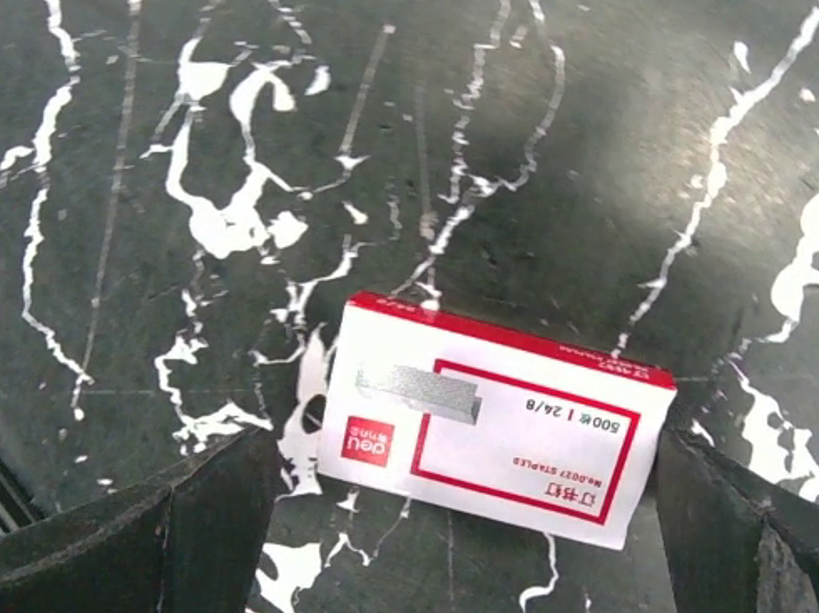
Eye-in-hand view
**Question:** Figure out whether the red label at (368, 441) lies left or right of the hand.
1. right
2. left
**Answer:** 2

